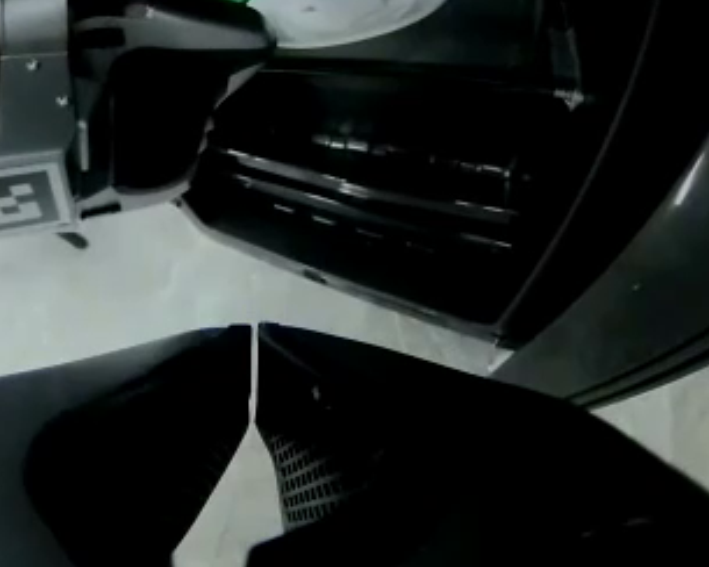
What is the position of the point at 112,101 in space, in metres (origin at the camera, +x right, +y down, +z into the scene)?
(-0.103, -0.074, 0.112)

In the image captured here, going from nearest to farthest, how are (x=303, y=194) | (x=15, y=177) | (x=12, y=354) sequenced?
(x=15, y=177)
(x=303, y=194)
(x=12, y=354)

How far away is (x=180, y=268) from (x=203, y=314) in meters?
0.08

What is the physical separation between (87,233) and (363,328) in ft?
1.54

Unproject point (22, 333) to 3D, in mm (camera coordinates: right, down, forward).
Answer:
(-493, 121, 412)

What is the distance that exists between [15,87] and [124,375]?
0.314 feet

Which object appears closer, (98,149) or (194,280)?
(98,149)

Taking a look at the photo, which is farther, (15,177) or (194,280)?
(194,280)

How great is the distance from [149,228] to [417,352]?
1.300ft

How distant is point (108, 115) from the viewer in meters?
0.11

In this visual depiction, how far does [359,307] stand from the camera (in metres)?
0.39

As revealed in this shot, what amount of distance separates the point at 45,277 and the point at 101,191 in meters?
0.51

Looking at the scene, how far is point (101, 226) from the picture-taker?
1.566ft

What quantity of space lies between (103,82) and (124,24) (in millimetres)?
28

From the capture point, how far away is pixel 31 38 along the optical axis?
6.4 cm

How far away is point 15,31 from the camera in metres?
0.06

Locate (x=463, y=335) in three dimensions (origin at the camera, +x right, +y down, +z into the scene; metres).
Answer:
(0.104, 0.052, 0.361)

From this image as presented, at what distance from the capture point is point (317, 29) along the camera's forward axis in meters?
0.17

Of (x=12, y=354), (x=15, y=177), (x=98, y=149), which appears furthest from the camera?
(x=12, y=354)

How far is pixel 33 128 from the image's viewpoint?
68 mm

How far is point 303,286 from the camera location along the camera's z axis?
40.0 centimetres

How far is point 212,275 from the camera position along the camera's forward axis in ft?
1.38
